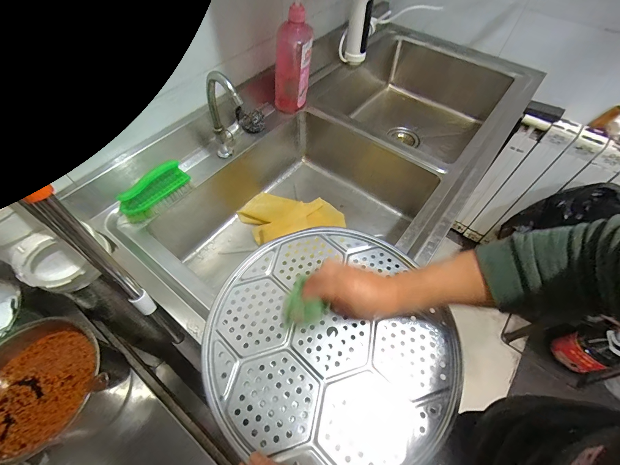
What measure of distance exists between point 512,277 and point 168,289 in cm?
50.0

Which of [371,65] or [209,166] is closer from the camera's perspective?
[209,166]

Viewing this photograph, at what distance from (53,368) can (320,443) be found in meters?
0.408

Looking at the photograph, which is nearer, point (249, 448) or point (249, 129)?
point (249, 448)

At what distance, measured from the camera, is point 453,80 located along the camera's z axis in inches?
41.98

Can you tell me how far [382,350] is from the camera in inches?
32.09

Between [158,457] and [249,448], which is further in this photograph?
[158,457]

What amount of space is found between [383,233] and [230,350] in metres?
0.496

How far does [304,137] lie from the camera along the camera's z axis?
83.7 centimetres

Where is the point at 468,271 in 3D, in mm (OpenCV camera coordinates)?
(201, 50, 366)

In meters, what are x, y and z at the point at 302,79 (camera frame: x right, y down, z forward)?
(-0.018, -0.371, 0.702)

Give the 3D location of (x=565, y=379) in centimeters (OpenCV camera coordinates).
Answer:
(106.9, 61.6, 120.6)

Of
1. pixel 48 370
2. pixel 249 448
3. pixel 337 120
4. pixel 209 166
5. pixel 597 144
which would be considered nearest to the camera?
pixel 249 448

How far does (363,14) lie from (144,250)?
0.806 meters

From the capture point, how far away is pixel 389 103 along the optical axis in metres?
1.091

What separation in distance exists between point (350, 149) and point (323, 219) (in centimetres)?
20.1

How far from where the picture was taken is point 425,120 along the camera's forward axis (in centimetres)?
108.8

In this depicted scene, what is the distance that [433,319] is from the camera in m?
0.464

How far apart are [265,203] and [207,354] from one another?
1.502 feet

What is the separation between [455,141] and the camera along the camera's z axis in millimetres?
1013

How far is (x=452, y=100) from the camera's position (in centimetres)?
113.7

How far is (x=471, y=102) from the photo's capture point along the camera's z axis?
107.9 cm

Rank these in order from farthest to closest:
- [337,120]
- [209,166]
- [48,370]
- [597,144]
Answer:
[597,144] > [337,120] > [209,166] > [48,370]
